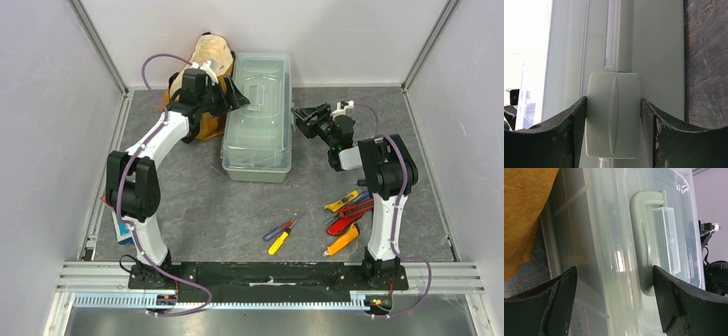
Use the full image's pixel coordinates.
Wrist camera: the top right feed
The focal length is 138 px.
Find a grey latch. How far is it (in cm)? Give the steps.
Pixel: (613, 118)
Edges: (611, 157), (615, 72)
Span in pixels = sqrt((615 - 611)^2 + (157 - 72)^2) = 85 px
Real span ≈ 9.2 cm
Distance = focal length * real span / span in pixels = 138 * 9.2 / 85 = 14.9 cm
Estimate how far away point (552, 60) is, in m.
0.175
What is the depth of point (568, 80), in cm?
17.2
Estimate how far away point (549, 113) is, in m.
0.163
